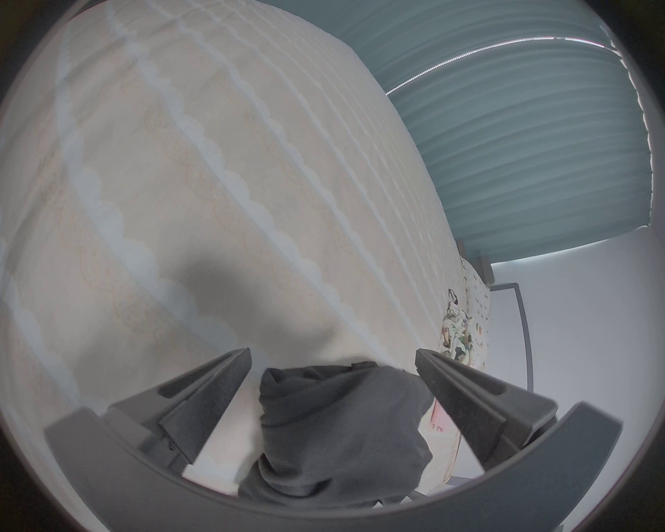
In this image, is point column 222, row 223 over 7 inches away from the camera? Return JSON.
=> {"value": false}
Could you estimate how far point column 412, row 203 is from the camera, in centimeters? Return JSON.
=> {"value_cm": 41.9}
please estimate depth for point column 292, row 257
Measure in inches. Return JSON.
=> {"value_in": 5.3}
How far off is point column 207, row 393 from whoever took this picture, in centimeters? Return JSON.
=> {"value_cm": 5.1}
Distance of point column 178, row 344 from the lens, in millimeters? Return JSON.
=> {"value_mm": 71}
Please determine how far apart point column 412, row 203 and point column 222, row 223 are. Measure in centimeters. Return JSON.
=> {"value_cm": 44.1}
